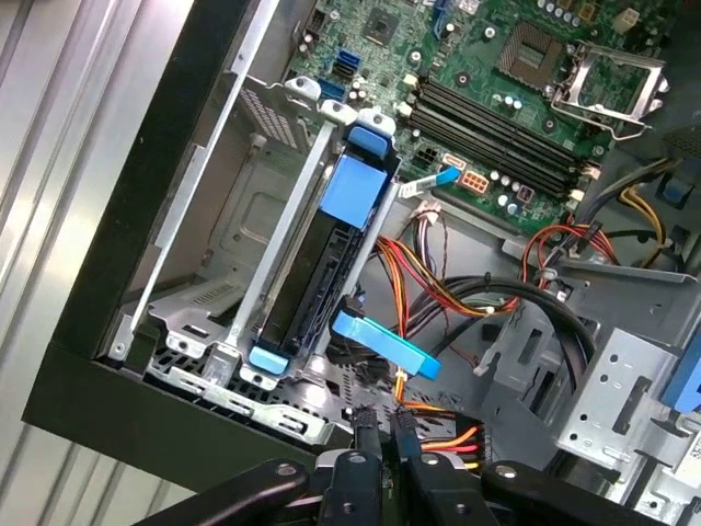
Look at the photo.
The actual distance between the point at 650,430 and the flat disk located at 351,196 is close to 175 mm.
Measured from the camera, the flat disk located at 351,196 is 189 mm away.
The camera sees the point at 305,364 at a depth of 206 mm.
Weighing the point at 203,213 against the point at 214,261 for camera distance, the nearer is the point at 203,213.
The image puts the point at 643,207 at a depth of 294 mm.
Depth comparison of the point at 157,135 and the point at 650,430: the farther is the point at 650,430.
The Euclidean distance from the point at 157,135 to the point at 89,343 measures 88 mm.
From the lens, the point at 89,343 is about 174 mm away.
